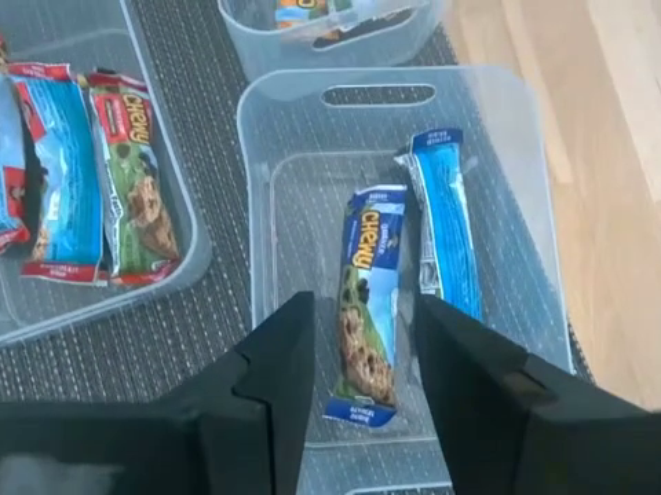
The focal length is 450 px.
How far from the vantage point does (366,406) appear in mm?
231

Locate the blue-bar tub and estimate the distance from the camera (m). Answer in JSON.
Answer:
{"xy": [532, 180], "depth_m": 0.285}

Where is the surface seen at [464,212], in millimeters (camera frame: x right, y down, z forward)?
(75, -20, 252)

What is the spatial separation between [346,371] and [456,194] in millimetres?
115

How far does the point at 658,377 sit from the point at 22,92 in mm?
401

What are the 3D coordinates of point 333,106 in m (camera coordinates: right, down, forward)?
(0.002, -0.090, 0.284)

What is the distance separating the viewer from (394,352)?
0.239 m

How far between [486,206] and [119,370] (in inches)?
9.42

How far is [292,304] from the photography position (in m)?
0.100

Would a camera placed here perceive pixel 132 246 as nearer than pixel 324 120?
Yes

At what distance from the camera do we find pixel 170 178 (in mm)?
271

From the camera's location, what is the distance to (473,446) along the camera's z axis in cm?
7.7

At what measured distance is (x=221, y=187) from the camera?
27.2cm

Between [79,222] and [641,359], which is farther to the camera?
[641,359]

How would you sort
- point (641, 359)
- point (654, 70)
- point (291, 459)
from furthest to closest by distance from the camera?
point (654, 70) > point (641, 359) > point (291, 459)

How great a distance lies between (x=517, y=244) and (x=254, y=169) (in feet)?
0.553

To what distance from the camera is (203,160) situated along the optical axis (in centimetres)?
27.4

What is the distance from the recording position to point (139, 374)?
0.250 metres
